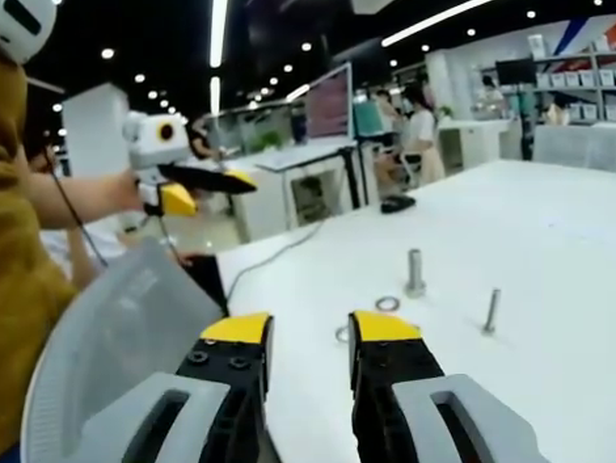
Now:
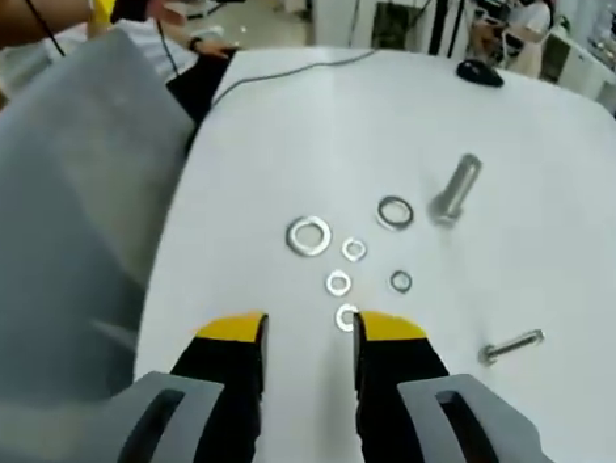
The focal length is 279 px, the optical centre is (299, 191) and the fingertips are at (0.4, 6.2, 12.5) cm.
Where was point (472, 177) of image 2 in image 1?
[419, 259]
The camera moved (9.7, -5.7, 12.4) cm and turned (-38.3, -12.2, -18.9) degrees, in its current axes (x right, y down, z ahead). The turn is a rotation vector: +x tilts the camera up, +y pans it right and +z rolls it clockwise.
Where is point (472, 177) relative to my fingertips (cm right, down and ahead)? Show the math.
Match in image 1: (419, 259)
Lens distortion: too large to triangulate
Depth by eye ≈ 17.8 cm
Right of the camera ≈ 12.9 cm
Down from the camera ≈ -1.0 cm
From the fingertips = (right, down, depth) − fingertips = (12.9, -1.0, 17.8) − (0.4, 6.2, 12.5) = (12.5, -7.2, 5.3) cm
Between the fingers? no
